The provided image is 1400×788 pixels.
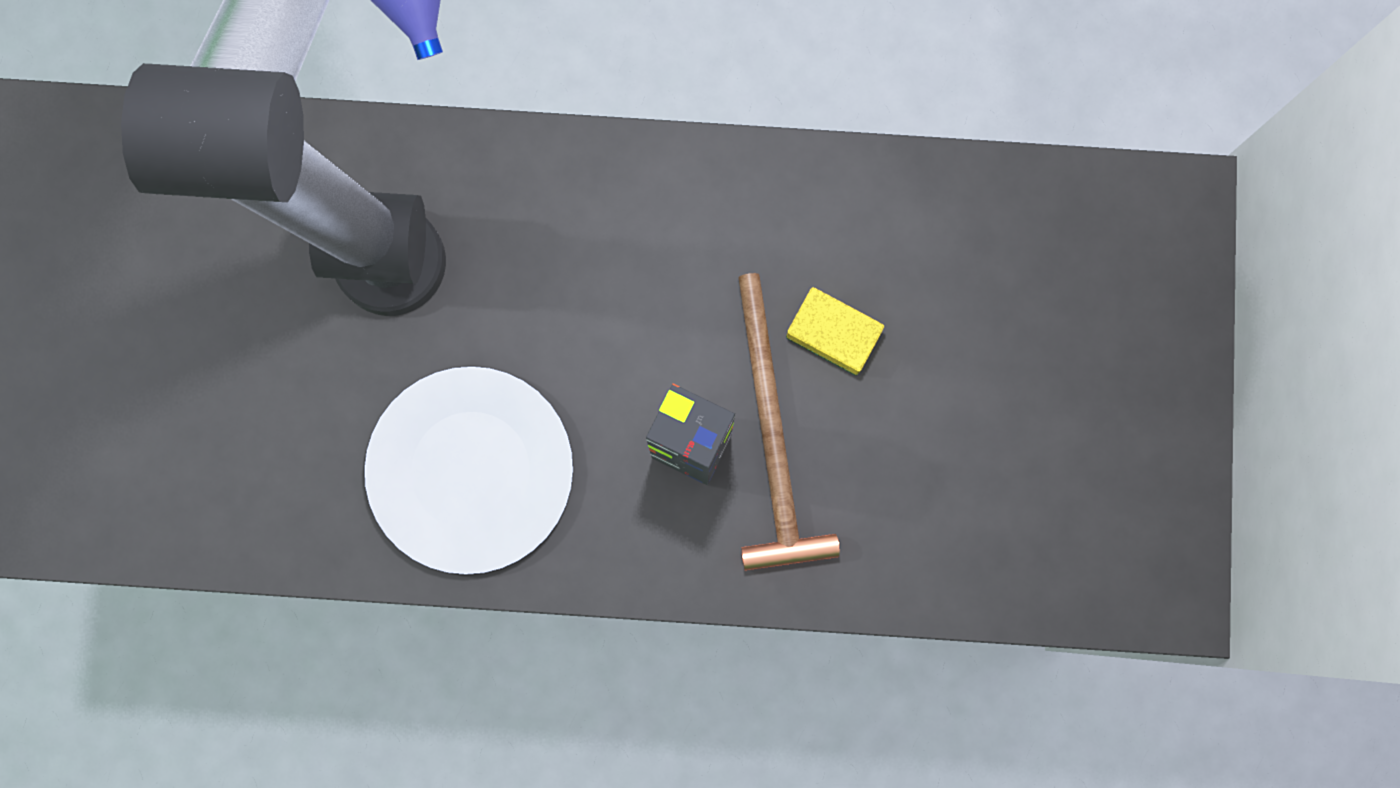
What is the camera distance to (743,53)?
284.3cm

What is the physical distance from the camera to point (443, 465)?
1779 millimetres

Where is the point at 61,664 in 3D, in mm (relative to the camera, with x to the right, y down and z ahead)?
(-1120, 474, 2679)

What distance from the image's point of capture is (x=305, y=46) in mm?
1249

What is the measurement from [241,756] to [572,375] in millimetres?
1257

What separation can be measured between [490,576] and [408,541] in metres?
0.102

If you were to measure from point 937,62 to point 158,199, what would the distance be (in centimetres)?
153.5

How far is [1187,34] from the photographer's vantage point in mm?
2849

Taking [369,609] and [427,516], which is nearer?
[427,516]

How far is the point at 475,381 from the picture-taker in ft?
5.850

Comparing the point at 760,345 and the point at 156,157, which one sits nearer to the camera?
the point at 156,157

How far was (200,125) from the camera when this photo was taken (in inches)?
44.00

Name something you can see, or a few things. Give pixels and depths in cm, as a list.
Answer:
- plate (468, 470): 177.8 cm
- sponge (834, 331): 177.0 cm

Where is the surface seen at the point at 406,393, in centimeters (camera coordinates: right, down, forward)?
(-34.2, -0.1, 177.8)

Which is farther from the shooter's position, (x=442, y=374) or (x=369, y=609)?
(x=369, y=609)

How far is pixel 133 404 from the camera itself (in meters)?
1.793

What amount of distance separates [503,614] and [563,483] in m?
0.989

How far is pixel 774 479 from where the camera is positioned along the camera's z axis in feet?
5.766
